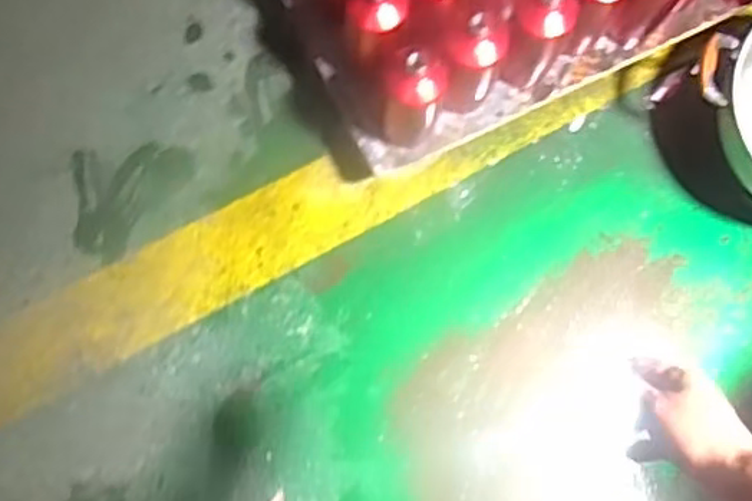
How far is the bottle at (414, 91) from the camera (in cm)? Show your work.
Edges: (416, 47), (411, 146)
Physical size ≈ 12.9 cm
Size in the image = sqrt((416 - 411)^2 + (146 - 47)^2) = 99 px
Focal length ≈ 830 px
Depth = focal length * physical size / size in the image = 830 * 12.9 / 99 = 108.2 cm
